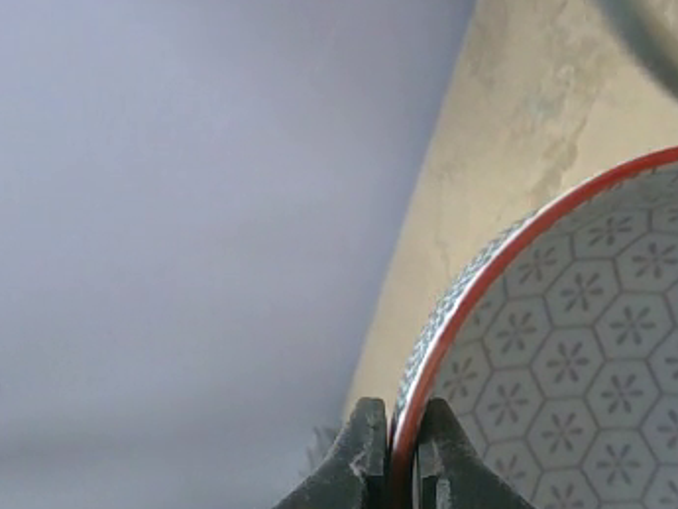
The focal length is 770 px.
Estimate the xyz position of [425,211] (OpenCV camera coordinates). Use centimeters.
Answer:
(8.4, -4.1, 74.6)

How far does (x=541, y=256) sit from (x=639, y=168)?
0.03 m

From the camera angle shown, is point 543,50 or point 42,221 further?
point 42,221

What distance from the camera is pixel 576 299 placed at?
15.6 centimetres

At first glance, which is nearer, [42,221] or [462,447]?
[462,447]

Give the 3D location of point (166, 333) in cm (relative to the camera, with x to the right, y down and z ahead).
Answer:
(-17.9, 8.4, 82.3)

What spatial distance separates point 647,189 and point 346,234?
68.4cm

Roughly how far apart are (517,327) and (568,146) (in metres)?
0.38

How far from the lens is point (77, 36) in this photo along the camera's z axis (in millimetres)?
752

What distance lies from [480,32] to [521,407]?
0.63 metres

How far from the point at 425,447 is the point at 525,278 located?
2.06 inches

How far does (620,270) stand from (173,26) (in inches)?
26.67

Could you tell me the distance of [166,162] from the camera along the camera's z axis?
78.7 centimetres

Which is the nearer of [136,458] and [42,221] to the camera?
[42,221]

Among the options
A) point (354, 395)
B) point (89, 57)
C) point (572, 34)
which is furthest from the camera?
point (354, 395)

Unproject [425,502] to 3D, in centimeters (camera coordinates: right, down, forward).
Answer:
(1.1, 3.1, 9.4)

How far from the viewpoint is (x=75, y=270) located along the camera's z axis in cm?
79.3

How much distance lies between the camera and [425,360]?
0.12 meters

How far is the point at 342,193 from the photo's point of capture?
2.681ft

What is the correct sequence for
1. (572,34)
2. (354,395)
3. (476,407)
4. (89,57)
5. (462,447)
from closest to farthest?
1. (462,447)
2. (476,407)
3. (572,34)
4. (89,57)
5. (354,395)

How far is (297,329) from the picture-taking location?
2.773 ft

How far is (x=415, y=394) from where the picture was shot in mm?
118

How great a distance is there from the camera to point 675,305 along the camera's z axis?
0.16 metres
